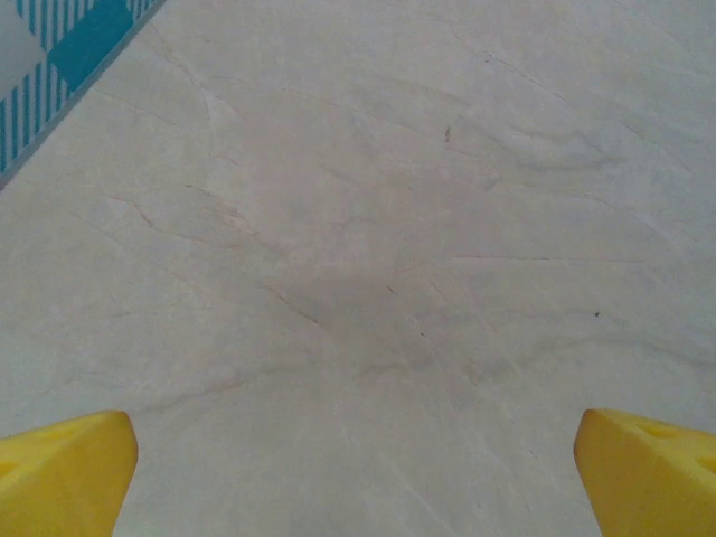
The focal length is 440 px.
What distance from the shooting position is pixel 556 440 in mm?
195

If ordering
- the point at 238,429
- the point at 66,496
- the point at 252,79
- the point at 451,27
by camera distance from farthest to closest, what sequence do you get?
the point at 451,27
the point at 252,79
the point at 238,429
the point at 66,496

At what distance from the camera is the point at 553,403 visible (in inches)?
7.93

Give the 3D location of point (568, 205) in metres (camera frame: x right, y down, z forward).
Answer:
(0.123, -0.037, 0.247)

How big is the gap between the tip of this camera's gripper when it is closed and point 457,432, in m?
0.119

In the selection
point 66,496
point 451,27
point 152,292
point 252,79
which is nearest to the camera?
point 66,496

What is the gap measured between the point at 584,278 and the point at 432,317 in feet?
0.278

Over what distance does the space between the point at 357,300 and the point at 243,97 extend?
152 millimetres

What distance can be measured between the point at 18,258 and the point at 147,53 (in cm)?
15.7

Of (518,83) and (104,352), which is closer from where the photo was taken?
(104,352)

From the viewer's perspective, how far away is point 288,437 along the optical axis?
19.3cm

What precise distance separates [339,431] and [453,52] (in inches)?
10.00

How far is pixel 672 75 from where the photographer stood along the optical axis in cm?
29.3

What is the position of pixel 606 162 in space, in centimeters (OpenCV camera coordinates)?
(15.3, -6.4, 26.1)

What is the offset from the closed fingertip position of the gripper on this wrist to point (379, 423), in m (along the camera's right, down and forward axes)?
(0.012, 0.034, 0.104)

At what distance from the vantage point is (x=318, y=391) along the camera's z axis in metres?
0.202

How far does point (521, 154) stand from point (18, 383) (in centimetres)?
28.9

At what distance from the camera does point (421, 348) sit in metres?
0.211

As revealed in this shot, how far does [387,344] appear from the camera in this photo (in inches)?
8.34

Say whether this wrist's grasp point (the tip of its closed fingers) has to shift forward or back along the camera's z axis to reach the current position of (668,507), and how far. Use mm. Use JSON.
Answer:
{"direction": "back", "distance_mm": 25}

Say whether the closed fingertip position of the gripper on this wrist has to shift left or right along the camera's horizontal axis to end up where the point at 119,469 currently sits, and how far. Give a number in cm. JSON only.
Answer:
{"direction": "left", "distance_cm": 4.8}

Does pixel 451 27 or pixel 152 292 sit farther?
pixel 451 27

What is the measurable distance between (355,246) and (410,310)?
0.045 m

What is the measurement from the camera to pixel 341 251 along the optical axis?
23.2 centimetres

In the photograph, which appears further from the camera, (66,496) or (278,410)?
(278,410)

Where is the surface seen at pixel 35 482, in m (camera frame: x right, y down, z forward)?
(-0.048, 0.032, 0.065)

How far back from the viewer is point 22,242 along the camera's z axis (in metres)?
0.229
